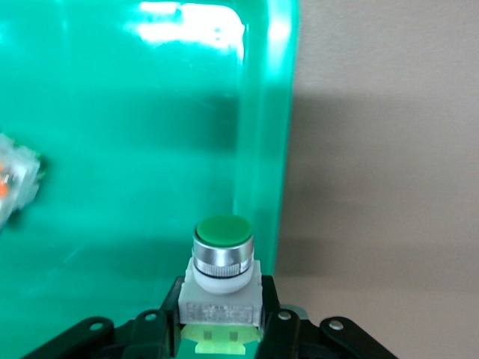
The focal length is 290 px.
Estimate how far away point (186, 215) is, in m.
0.19
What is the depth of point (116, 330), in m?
0.11
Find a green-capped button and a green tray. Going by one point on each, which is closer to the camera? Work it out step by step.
Green-capped button: pixel (223, 229), depth ≈ 13.0 cm
Green tray: pixel (152, 105), depth ≈ 16.5 cm
Comparison: 13.0 < 16.5
Answer: green-capped button
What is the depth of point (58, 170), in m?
0.18
